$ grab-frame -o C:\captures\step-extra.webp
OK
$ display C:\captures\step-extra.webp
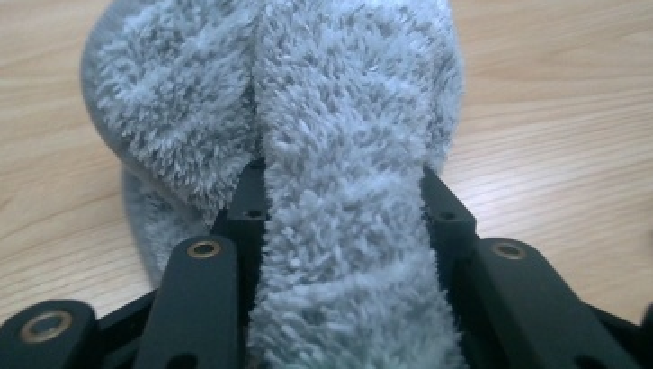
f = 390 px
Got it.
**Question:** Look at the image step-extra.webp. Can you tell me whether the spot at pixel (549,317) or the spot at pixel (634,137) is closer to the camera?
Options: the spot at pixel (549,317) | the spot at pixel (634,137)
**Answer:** the spot at pixel (549,317)

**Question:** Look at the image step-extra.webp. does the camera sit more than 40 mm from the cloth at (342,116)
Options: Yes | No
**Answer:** Yes

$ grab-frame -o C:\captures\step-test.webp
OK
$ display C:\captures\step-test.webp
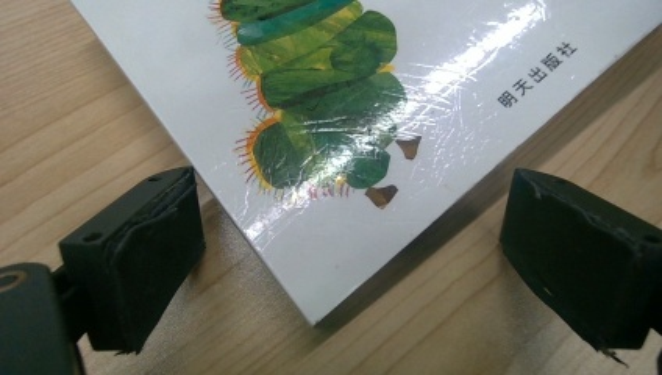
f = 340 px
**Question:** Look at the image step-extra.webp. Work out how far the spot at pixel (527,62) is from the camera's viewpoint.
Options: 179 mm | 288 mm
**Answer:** 179 mm

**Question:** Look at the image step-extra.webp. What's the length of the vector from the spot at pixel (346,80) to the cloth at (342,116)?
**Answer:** 9 mm.

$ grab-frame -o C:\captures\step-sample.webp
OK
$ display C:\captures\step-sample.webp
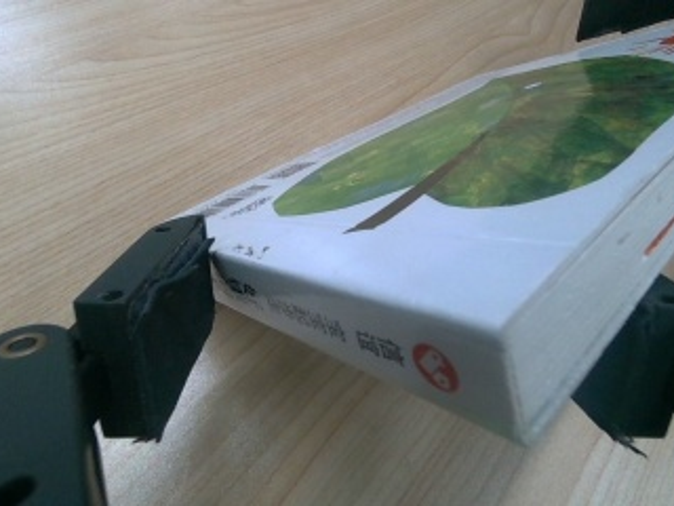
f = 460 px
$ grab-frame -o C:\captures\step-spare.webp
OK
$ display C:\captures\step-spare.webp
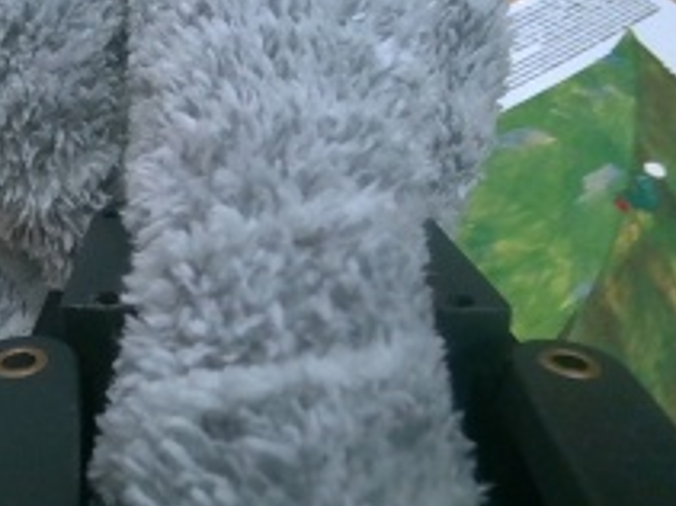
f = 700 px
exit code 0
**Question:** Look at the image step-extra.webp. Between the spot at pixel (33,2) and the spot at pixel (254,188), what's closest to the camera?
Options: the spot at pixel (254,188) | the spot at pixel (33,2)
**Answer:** the spot at pixel (254,188)

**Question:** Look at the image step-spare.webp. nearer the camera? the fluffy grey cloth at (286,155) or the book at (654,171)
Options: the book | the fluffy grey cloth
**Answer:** the fluffy grey cloth

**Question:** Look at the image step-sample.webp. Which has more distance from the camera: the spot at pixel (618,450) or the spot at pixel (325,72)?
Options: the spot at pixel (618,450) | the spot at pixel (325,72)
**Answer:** the spot at pixel (325,72)

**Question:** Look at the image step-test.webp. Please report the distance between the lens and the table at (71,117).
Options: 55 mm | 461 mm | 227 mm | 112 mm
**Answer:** 112 mm

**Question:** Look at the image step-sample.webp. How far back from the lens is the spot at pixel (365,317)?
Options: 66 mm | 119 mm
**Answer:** 66 mm

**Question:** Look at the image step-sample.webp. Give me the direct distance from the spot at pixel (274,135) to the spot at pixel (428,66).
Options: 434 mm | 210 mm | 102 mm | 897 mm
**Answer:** 102 mm

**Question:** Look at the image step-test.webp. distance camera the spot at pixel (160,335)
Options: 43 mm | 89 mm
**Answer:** 89 mm

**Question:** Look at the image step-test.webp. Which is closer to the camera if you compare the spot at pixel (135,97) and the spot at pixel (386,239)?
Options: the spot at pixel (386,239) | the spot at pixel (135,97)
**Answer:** the spot at pixel (386,239)

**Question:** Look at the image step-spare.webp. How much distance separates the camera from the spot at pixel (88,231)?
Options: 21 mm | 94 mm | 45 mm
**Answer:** 94 mm

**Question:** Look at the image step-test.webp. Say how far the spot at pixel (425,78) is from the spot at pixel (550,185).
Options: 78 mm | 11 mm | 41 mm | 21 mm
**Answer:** 41 mm

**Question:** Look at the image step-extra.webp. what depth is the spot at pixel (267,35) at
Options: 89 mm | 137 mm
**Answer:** 89 mm

